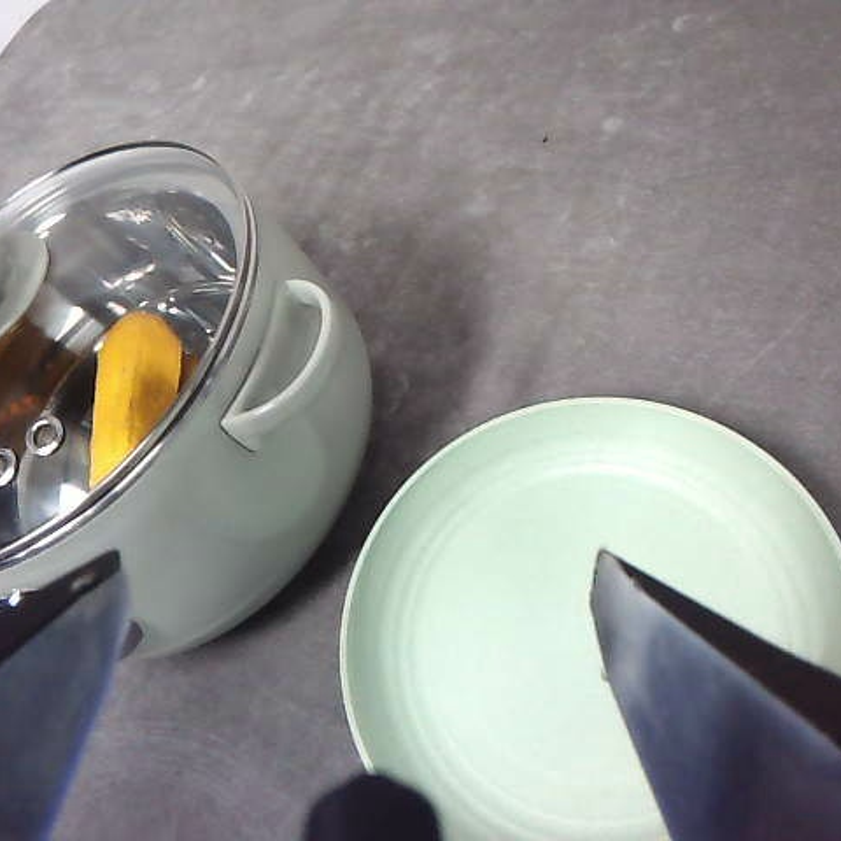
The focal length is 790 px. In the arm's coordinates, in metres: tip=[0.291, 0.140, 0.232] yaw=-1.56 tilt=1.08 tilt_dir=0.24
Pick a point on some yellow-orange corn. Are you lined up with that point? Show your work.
Yellow-orange corn: at (134, 389)
Spot straight below the gripper: (584, 823)
Gap right in the picture ≈ -0.181 m
Gap up in the picture ≈ 0.199 m
Picture right, in the arm's axes = (cos(yaw), sin(yaw)) = (cos(-1.56), sin(-1.56)) = (0.011, -1.000)
Picture up, in the arm's axes = (-sin(yaw), cos(yaw)) = (1.000, 0.011)
Move = gap right × picture right + gap up × picture up = -0.181 × (0.011, -1.000) + 0.199 × (1.000, 0.011) = (0.197, 0.183) m
Target = tip + move = (0.291, 0.140) + (0.197, 0.183) = (0.488, 0.323) m
Length of the move = √(0.197² + 0.183²) = 0.269 m
Lined up (within 0.02 m)? 0.269 ≥ 0.02, so no
